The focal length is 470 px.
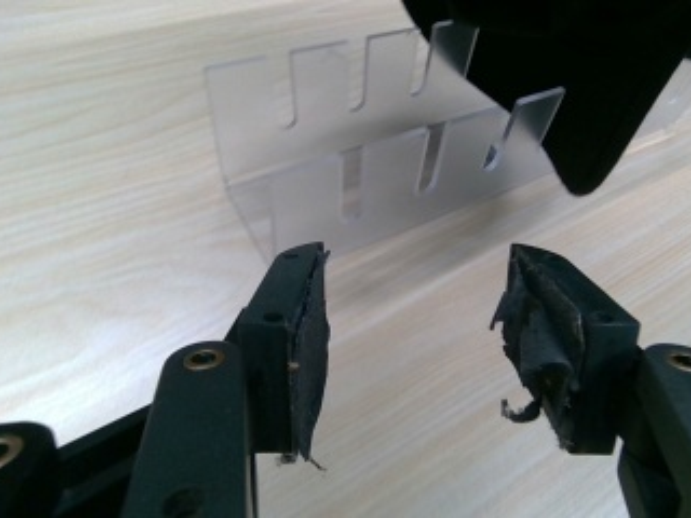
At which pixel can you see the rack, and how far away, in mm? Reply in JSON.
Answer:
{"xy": [353, 162], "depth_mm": 181}

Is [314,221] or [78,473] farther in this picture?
[314,221]

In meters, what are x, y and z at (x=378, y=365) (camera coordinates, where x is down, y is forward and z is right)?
(0.045, 0.198, 0.015)

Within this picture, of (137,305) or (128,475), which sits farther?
(137,305)

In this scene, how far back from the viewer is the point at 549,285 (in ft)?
0.28

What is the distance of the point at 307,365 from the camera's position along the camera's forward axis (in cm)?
8.4

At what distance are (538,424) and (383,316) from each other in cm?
7.9

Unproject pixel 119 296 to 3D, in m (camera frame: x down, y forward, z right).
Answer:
(0.016, 0.208, -0.096)

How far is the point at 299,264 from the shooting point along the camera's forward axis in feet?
0.32

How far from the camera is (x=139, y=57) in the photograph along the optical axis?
306 millimetres

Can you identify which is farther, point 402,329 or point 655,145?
point 655,145

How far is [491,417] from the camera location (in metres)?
0.19

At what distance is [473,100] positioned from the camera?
0.29m

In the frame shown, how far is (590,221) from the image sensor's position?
256 millimetres

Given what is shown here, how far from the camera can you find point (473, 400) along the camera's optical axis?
192 mm

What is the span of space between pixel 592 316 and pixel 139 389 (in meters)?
0.17

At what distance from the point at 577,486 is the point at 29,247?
0.25 metres

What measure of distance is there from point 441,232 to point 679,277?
0.13 meters
